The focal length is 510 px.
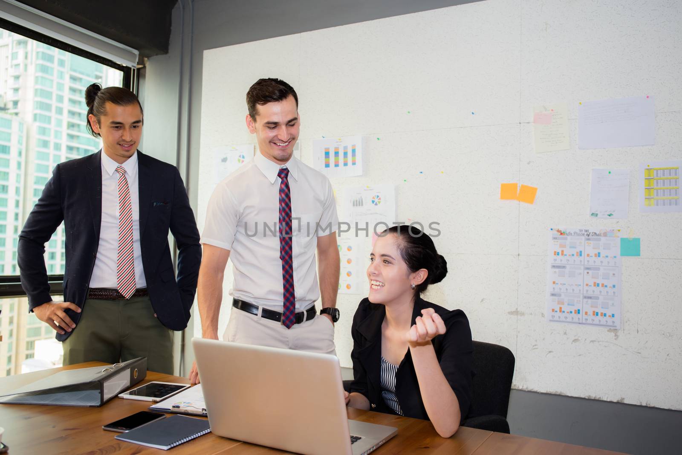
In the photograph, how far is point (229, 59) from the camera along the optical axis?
136 inches

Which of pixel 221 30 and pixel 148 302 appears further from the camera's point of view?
pixel 221 30

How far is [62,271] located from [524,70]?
3081mm

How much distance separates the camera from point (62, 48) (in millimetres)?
3240

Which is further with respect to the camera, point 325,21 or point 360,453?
point 325,21

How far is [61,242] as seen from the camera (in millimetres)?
3369

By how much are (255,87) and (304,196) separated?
1.57 feet

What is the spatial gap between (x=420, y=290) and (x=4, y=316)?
258cm

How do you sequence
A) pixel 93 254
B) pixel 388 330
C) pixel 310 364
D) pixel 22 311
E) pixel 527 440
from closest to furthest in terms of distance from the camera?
pixel 310 364, pixel 527 440, pixel 388 330, pixel 93 254, pixel 22 311

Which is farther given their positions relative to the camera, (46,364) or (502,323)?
(46,364)

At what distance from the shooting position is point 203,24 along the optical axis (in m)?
3.59

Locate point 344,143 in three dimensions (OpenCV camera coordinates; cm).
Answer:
(2, -50, 303)

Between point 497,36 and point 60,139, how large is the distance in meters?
2.76

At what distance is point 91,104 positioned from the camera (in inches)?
95.8

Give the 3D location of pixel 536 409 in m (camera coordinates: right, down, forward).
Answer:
(0.96, 0.90, 2.52)

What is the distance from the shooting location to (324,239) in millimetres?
2199

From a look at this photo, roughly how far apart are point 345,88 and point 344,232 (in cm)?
86

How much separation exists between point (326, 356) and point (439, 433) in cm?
45

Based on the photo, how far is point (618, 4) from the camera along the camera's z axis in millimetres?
2398

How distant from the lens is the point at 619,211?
2355 mm

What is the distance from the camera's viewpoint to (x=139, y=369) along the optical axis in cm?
168

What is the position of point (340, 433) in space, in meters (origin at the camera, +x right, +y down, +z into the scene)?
(0.00, 0.42, 1.04)

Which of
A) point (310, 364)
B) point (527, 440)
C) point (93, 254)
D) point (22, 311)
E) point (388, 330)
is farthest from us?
point (22, 311)
